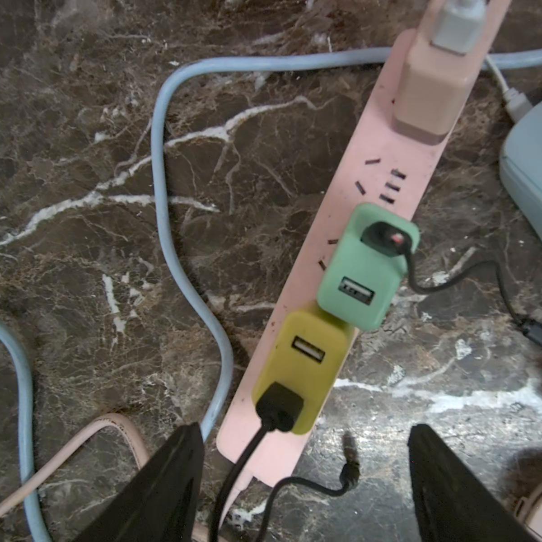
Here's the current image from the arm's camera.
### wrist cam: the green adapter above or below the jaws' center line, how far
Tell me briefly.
Jog 3.9 cm up.

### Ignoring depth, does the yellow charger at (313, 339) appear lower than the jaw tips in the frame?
No.

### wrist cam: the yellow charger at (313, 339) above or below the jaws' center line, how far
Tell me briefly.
Jog 1.8 cm up.

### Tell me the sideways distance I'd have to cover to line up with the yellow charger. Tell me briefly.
I'd say 0.4 cm right.

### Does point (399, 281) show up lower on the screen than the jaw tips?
No.

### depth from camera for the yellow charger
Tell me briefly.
Approximately 10.9 cm.

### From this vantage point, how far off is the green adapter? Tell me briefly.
I'd estimate 10.7 cm.

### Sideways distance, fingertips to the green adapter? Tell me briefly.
It comes to 2.2 cm right.

